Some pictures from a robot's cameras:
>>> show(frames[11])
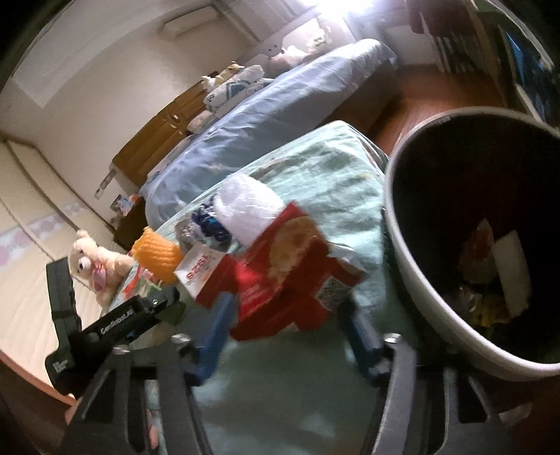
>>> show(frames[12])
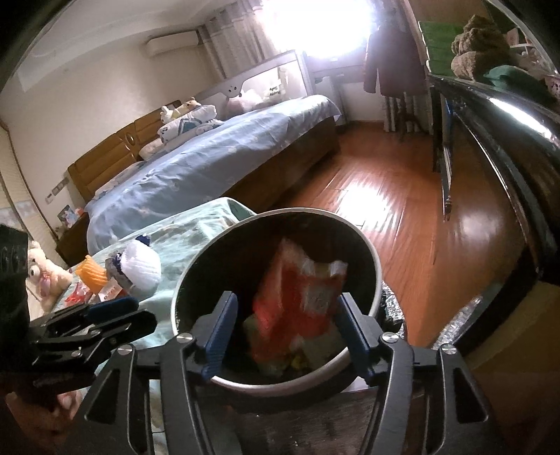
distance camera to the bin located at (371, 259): 17 cm.
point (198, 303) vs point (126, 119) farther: Point (126, 119).
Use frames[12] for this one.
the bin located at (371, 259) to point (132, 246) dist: 32 cm.
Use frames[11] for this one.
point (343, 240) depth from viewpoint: 15 cm.
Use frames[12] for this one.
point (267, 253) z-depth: 27 cm.
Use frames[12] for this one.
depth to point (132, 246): 27 cm.
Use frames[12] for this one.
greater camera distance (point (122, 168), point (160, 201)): Point (122, 168).
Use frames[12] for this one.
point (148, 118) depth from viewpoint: 200 cm.
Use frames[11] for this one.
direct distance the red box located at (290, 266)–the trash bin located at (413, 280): 6 cm.
